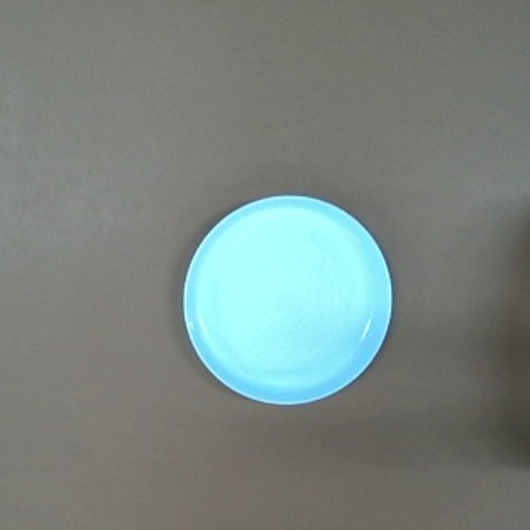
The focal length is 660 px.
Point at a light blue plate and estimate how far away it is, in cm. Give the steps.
Location: (288, 287)
Opposite edges: (287, 197), (287, 403)
Apparent size = 403 − 197 = 206 px
Physical size ≈ 18.5 cm
Distance = focal length × physical size ÷ apparent size = 660 × 18.5 ÷ 206 = 59.3 cm
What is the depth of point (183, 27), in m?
0.564
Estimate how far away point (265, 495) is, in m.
0.630
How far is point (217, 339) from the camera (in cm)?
60.0
